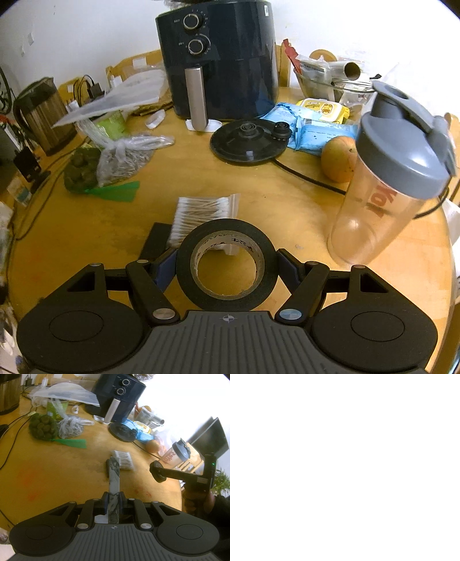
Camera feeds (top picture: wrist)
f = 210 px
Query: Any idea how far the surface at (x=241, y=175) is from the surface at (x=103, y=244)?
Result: 24.2 centimeters
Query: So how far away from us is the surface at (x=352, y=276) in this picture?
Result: 7.3 centimeters
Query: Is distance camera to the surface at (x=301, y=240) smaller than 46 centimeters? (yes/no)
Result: yes
